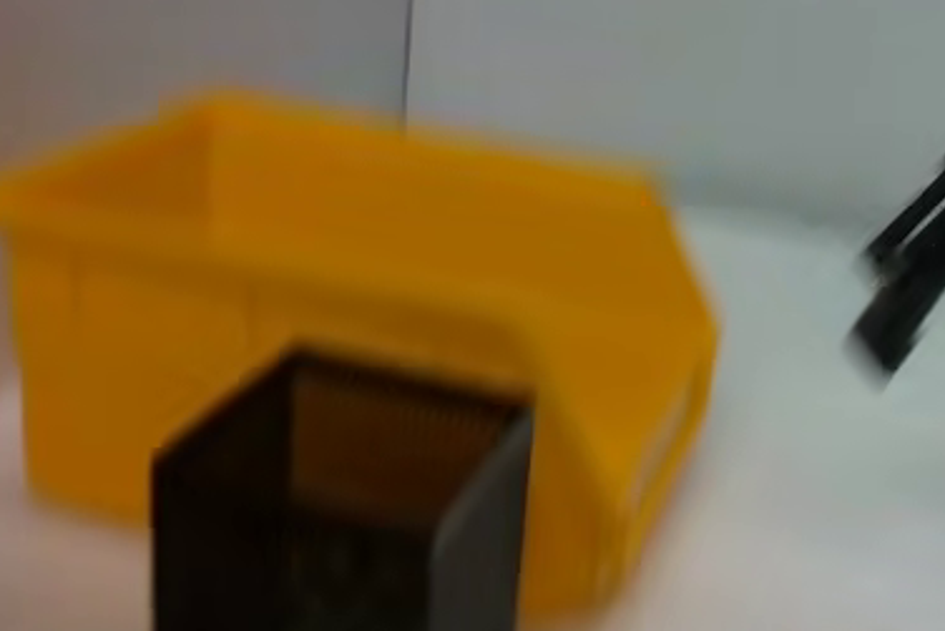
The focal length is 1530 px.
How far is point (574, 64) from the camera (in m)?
0.882
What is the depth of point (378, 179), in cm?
57.8
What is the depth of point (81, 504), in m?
0.517
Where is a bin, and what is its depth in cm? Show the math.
Location: (119, 277)
Opposite edges: (13, 281), (700, 418)
Span in pixels = sqrt((700 - 13)**2 + (418 - 281)**2) = 701 px
Real span ~ 23.6 cm
Depth = focal length * real span / span in pixels = 1530 * 23.6 / 701 = 51.5 cm
